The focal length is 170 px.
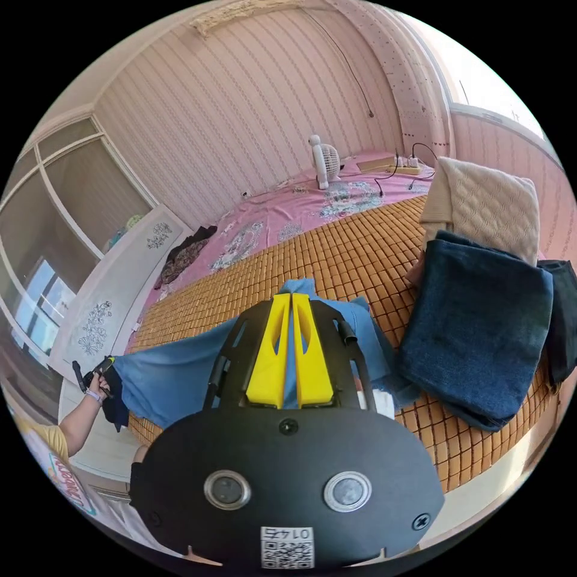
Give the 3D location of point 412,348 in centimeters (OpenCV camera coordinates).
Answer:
(16.5, 7.2, 18.3)

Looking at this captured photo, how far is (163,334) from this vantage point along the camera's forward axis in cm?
59.6

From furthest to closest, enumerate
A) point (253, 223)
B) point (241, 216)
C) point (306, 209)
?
point (241, 216) > point (253, 223) > point (306, 209)

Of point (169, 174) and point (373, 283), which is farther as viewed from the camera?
point (169, 174)

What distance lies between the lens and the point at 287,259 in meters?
0.50

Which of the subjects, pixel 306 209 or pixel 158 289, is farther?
pixel 158 289

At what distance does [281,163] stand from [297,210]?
796 millimetres

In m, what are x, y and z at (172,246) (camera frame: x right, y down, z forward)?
(-1.043, -0.434, 1.247)

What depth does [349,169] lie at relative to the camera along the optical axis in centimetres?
79.0

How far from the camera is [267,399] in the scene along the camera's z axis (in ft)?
0.19

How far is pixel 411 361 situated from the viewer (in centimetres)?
17.7

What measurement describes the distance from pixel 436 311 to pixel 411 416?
154 millimetres

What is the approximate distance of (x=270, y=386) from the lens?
6.1 centimetres

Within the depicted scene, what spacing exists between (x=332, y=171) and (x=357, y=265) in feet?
1.96

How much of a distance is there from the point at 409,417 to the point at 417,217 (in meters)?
0.49

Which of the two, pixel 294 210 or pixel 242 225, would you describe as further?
pixel 242 225

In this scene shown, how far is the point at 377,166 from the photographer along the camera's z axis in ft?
2.26

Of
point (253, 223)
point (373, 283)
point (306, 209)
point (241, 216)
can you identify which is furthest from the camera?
point (241, 216)

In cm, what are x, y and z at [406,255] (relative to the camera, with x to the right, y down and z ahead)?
(26.8, -9.0, 32.5)

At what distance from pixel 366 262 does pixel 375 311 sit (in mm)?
132

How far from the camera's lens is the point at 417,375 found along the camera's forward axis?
0.16 metres

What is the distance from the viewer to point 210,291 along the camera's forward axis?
607 mm

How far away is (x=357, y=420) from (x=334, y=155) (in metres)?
0.93
